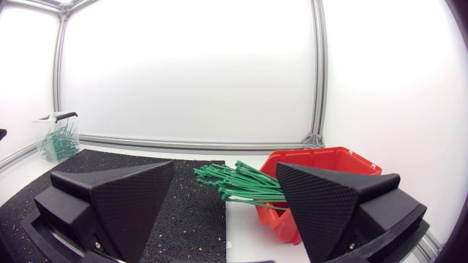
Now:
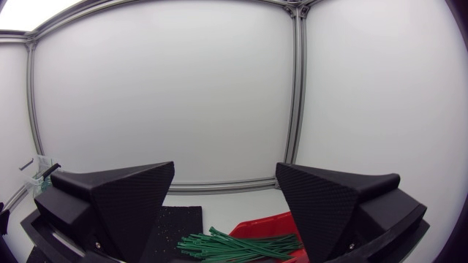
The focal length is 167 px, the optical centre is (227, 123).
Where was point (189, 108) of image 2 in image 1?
[218, 61]
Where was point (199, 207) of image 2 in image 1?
[223, 161]
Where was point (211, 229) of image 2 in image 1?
[238, 163]
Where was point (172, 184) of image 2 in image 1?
[194, 142]
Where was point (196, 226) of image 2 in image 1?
hidden
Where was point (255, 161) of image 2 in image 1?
[282, 121]
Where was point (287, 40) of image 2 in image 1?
[305, 9]
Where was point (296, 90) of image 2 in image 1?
[318, 49]
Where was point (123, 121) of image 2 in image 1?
[150, 74]
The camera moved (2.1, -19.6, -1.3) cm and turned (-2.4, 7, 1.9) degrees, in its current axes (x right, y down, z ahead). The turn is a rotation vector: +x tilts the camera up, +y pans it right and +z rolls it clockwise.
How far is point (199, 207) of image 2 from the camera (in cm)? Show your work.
Match in image 1: (223, 161)
Lens distortion: too large to triangulate
Estimated depth ≈ 52.3 cm
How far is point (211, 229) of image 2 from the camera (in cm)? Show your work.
Match in image 1: (238, 163)
Lens distortion: too large to triangulate
Estimated depth ≈ 34.7 cm
